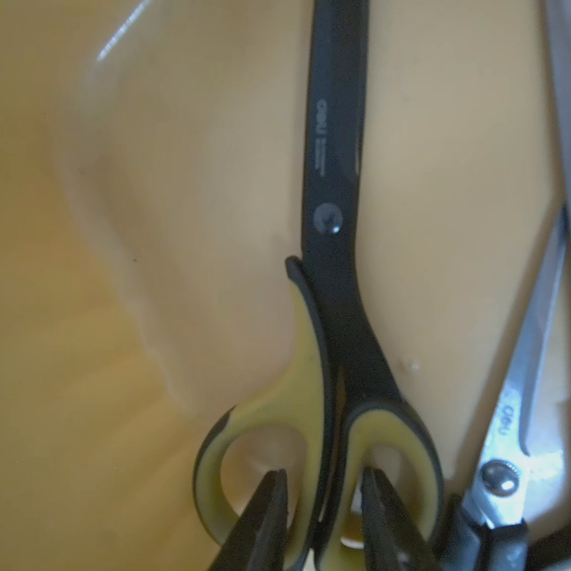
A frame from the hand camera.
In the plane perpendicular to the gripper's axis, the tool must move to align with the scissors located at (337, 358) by 0.00 m right and 0.03 m up.
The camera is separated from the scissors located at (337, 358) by 0.09 m.
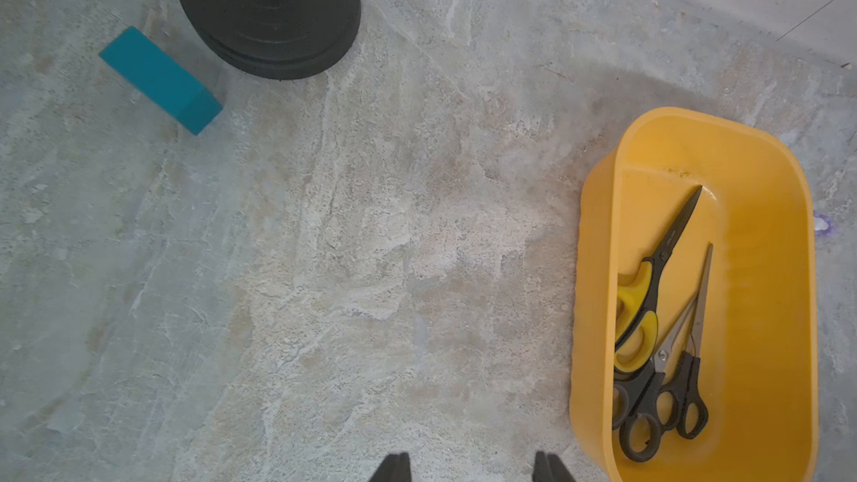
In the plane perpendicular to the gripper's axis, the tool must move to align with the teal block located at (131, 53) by 0.19 m left and 0.09 m up.
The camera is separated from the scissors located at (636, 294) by 0.28 m.
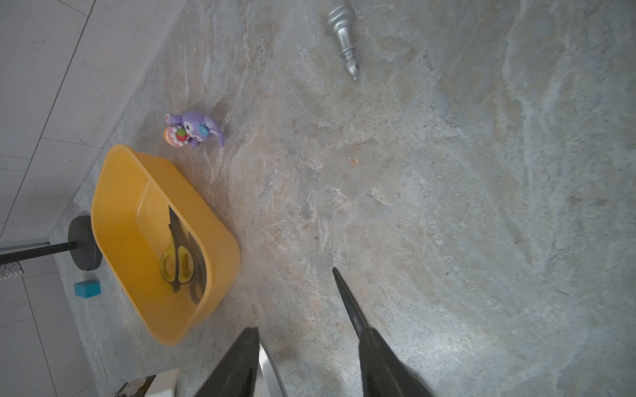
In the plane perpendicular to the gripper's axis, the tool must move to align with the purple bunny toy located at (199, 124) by 0.14 m left and 0.05 m up.
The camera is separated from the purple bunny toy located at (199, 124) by 0.28 m.
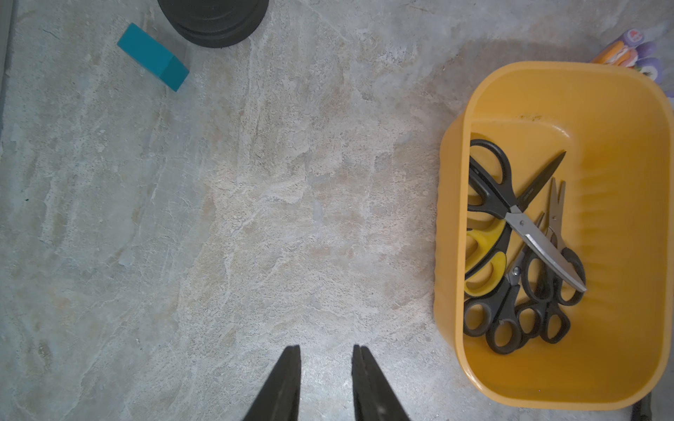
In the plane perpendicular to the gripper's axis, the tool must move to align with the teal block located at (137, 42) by 0.17 m left and 0.13 m up.
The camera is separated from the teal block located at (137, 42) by 0.21 m.
